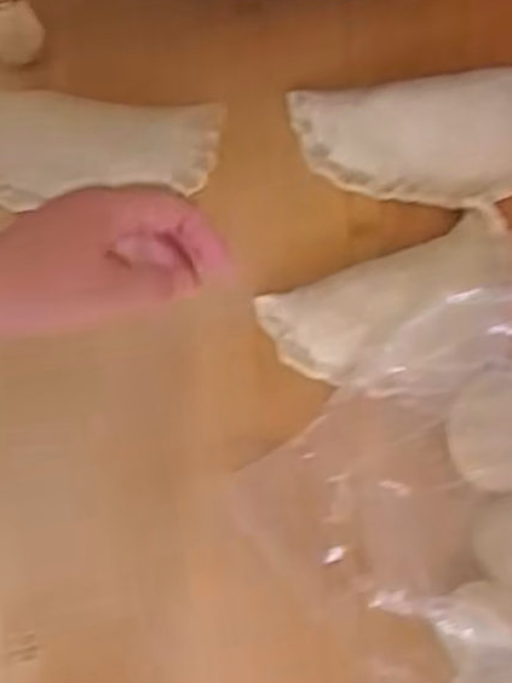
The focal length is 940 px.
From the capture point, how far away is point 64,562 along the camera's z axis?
0.519 metres

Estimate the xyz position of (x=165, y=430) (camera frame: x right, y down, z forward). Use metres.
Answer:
(-0.050, 0.049, 0.528)

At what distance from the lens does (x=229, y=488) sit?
520 mm

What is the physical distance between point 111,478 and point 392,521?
0.155 meters

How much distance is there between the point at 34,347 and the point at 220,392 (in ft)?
0.356

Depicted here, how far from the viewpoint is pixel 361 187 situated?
1.833 ft

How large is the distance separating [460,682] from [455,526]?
0.075m

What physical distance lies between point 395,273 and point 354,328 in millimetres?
39

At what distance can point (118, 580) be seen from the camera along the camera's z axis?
0.516 m

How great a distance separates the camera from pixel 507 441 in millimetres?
500

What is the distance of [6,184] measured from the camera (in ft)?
1.865

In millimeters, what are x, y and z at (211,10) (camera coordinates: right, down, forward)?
(-30, -225, 628)

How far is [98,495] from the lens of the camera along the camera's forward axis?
0.526m

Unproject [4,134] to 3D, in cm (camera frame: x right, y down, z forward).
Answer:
(-15.2, -12.6, 56.8)

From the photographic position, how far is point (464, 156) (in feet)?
1.820

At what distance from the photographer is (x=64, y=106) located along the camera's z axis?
56.6cm

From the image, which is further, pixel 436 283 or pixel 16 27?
pixel 16 27

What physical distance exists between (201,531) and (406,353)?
5.79 inches

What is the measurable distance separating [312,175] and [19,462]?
0.779 feet
